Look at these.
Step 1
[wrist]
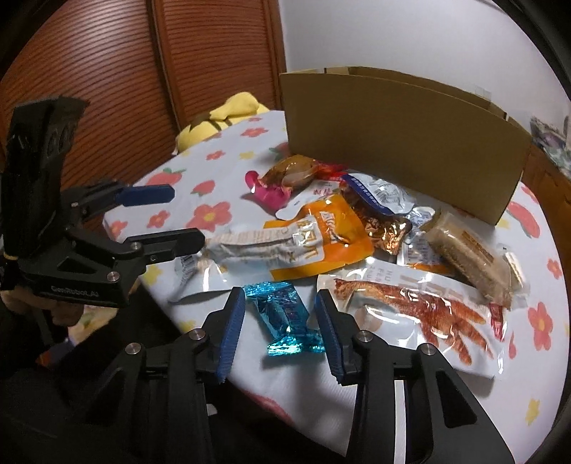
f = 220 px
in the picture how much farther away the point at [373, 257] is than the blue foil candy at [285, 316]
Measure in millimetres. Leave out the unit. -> 39
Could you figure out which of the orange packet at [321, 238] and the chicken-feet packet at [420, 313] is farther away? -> orange packet
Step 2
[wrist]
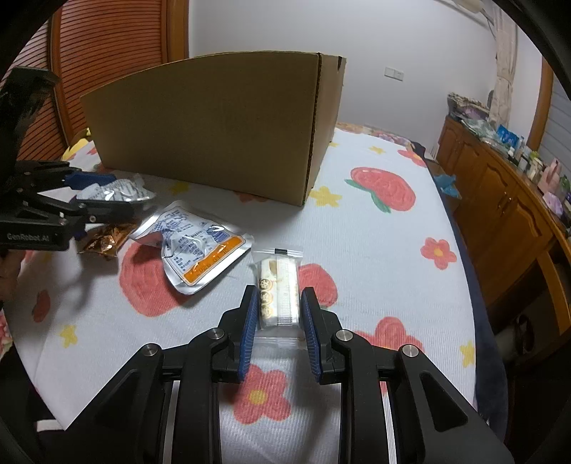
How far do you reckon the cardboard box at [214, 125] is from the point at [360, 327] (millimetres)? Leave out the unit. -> 172
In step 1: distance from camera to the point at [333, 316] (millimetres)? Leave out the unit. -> 90
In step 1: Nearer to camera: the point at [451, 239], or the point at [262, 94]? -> point at [451, 239]
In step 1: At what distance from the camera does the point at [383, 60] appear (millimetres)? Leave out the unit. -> 1306
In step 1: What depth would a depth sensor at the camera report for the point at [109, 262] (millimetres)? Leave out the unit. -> 94
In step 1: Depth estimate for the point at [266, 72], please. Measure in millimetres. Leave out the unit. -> 1018
